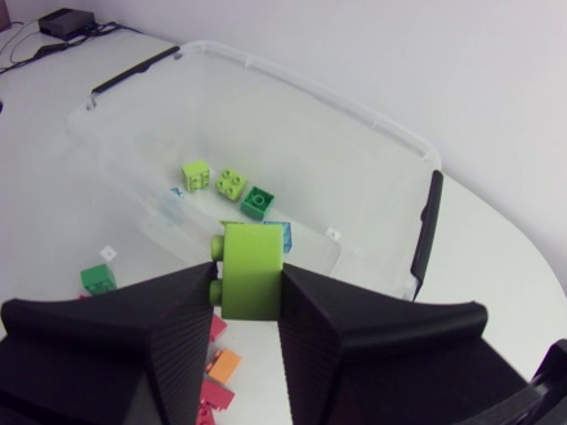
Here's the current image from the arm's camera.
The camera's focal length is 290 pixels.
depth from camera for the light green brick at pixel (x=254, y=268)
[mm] 86
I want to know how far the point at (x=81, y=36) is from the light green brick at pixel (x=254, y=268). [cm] 92.3
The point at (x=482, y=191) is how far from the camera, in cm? 50.5
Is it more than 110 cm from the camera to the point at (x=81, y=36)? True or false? false
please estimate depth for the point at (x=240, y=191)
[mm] 365
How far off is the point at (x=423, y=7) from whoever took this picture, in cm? 33.9
